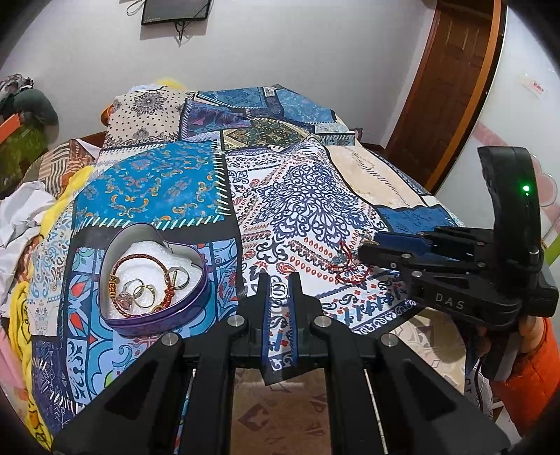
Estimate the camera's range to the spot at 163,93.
Approx. 467 millimetres.
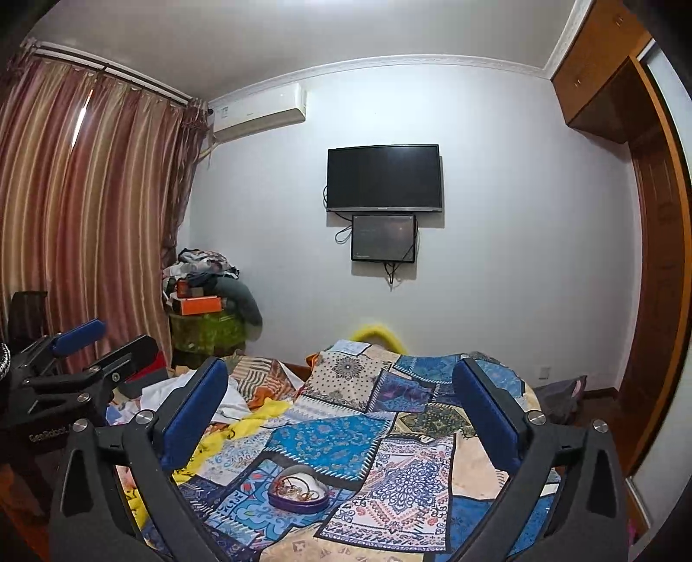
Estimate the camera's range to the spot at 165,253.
Approx. 1917 millimetres.
